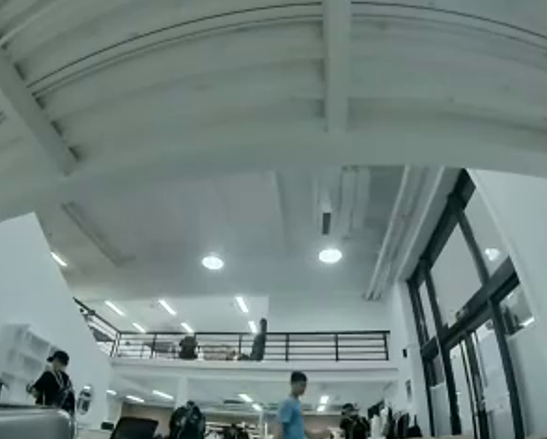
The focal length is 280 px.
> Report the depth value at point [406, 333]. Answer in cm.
509.5 cm
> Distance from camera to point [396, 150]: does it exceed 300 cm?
no
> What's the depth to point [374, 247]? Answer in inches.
245.5 in
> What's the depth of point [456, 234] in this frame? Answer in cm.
423.2 cm
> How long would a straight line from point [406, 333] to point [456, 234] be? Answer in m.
2.263 m
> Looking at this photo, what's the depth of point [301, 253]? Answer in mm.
6635 mm
